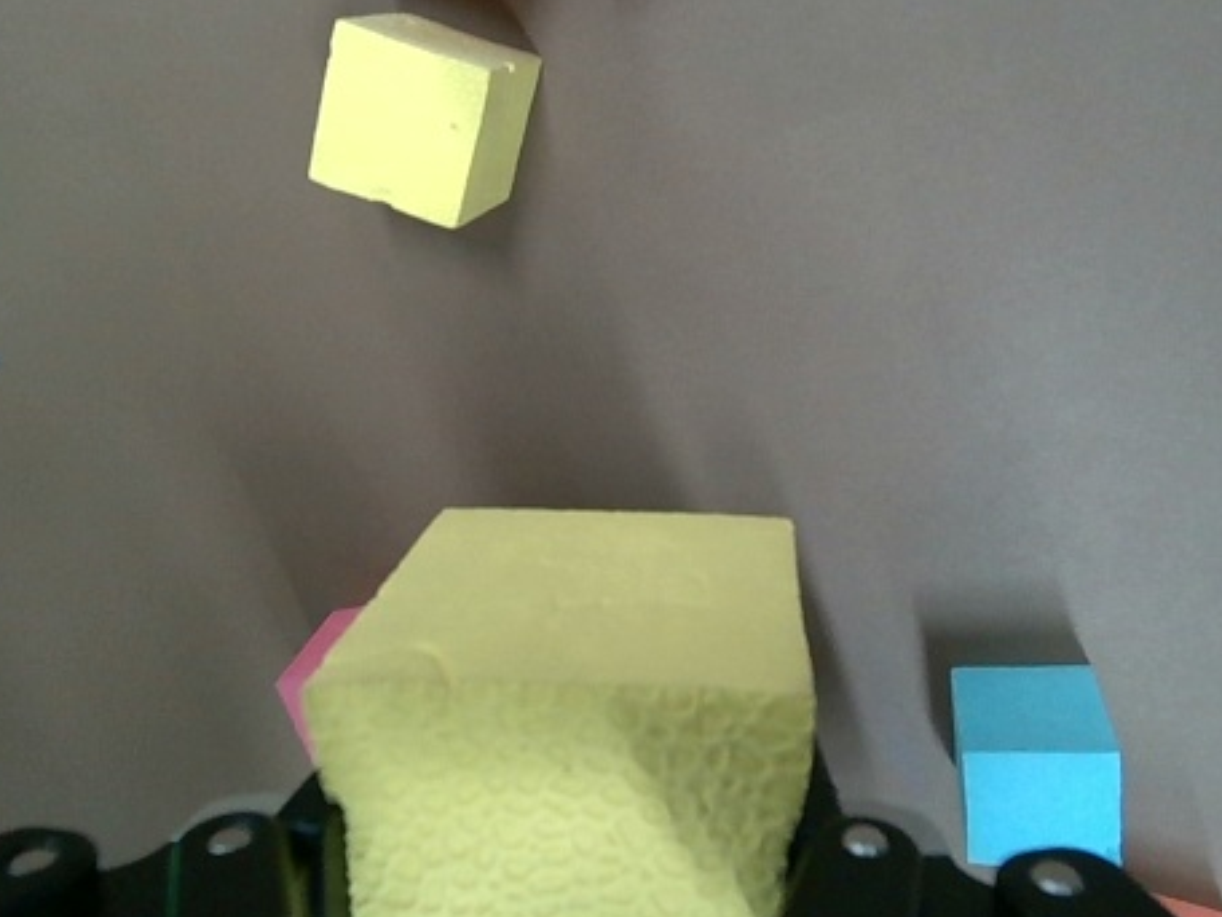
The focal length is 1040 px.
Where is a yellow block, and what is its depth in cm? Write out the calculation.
Position in the image: (422, 108)
Opposite edges: (323, 95), (521, 143)
Size in the image = √((521 - 323)² + (143 - 95)²) = 204 px
Real size ≈ 7.6 cm
Depth = focal length × real size / size in the image = 1040 × 7.6 / 204 = 38.7 cm
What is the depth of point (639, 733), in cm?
11.8
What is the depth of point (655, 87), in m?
0.406
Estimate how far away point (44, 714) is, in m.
0.592
